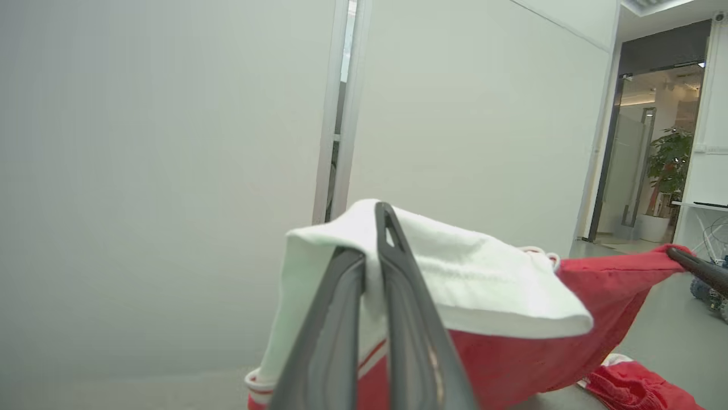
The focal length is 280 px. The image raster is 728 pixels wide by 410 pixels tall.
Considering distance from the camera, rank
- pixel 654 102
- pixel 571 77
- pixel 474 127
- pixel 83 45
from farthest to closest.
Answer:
pixel 654 102 → pixel 571 77 → pixel 474 127 → pixel 83 45

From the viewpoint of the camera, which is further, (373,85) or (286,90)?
(373,85)

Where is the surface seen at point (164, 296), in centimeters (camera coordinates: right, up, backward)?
(-43.8, -22.0, -58.6)

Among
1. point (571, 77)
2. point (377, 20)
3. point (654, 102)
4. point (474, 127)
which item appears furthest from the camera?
point (654, 102)

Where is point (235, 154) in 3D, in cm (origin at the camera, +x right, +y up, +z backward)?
(-28.5, 9.1, -60.4)

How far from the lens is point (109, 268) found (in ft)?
1.778

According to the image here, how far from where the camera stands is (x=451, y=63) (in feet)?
2.559

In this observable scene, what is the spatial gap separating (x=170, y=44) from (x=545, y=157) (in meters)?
1.131

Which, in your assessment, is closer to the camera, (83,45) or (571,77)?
(83,45)

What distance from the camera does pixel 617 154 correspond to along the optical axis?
358.3cm

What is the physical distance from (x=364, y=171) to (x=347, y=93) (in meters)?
0.198

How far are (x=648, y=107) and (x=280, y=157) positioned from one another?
511.3 centimetres

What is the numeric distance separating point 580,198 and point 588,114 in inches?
12.68

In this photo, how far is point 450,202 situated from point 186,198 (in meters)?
0.689

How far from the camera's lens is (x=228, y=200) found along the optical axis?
61.1 centimetres

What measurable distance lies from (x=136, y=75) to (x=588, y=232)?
183.71 inches

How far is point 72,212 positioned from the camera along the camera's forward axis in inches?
19.98

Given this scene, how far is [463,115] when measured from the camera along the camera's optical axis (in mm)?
819

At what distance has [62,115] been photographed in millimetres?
482

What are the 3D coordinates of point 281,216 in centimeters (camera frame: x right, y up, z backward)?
(-19.9, -5.0, -65.7)

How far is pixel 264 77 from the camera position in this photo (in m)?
0.606

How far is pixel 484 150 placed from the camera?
86.3cm
